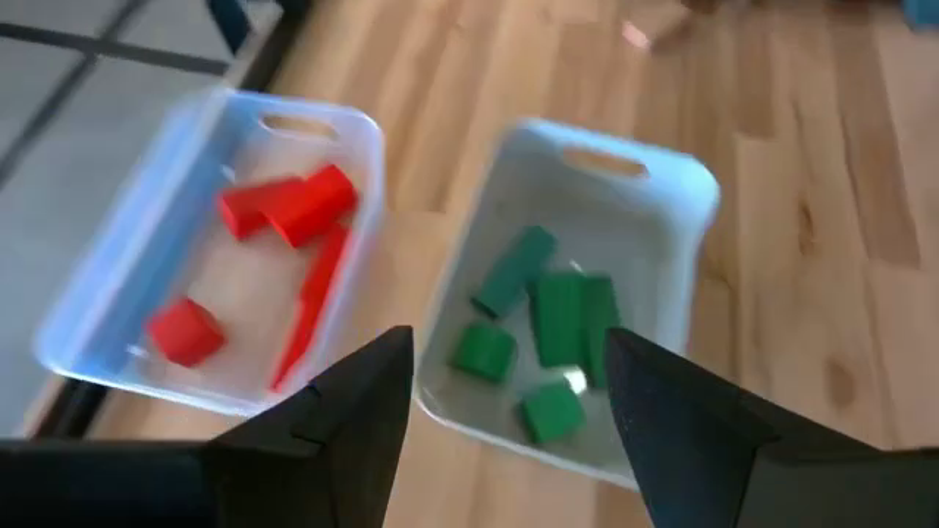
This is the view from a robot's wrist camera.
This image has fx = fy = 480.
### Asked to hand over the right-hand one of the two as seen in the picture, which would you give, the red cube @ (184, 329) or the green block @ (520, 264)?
the green block

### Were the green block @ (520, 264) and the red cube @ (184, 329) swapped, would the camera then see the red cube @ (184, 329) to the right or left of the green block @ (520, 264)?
right

